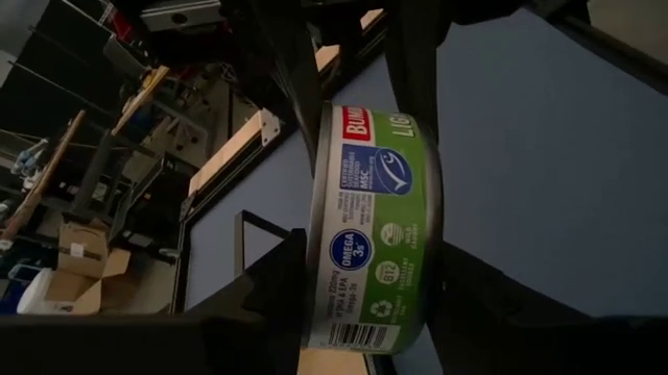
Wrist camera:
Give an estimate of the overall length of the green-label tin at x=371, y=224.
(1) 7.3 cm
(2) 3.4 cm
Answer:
(1) 7.3 cm
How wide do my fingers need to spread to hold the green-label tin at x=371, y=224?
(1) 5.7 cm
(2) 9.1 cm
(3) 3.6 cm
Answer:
(3) 3.6 cm
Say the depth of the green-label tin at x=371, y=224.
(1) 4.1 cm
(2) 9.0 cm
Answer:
(2) 9.0 cm
